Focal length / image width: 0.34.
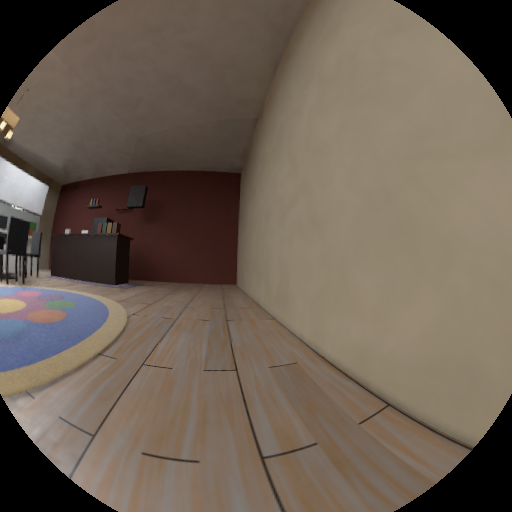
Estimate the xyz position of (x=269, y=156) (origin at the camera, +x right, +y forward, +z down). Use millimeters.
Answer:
(159, 1837, -1175)

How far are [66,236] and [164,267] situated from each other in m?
2.736

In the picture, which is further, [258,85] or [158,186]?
[158,186]

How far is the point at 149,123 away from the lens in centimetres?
232.4

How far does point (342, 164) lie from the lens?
649mm

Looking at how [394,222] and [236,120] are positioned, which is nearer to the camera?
[394,222]

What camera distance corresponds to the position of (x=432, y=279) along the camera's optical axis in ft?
0.926

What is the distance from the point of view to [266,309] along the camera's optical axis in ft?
5.790

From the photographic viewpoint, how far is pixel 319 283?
849 mm

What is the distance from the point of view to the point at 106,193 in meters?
3.793

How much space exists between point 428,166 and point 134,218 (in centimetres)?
544.4

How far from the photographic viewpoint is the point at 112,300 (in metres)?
1.473

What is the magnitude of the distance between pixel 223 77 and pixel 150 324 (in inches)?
126.90

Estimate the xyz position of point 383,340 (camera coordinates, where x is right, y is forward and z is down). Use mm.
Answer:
(414, 417, 275)

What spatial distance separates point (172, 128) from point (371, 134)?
374.9 cm

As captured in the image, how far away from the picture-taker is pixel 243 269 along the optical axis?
3.447 metres

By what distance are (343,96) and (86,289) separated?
3500mm

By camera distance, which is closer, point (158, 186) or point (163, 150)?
point (163, 150)

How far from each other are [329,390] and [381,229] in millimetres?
589

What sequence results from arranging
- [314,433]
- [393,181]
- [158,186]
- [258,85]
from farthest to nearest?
1. [158,186]
2. [258,85]
3. [393,181]
4. [314,433]

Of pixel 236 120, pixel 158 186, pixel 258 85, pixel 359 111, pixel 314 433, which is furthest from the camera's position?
pixel 158 186

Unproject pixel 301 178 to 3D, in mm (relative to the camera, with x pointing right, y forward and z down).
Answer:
(303, 1063, -517)

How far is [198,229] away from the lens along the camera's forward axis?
4.401 meters
